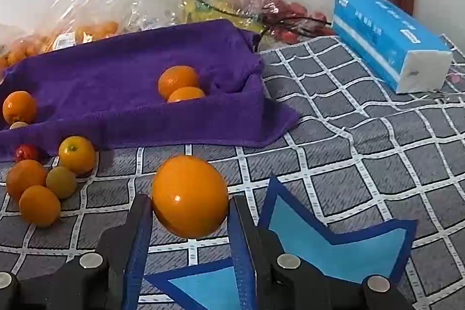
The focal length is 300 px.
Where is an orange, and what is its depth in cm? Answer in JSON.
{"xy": [188, 188], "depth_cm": 11.3}
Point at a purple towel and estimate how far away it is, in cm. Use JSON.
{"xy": [98, 93], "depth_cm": 36.0}
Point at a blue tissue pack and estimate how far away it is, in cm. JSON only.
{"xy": [400, 50], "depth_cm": 24.2}
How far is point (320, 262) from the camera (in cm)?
15.5
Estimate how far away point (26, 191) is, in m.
0.21
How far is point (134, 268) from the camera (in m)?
0.08
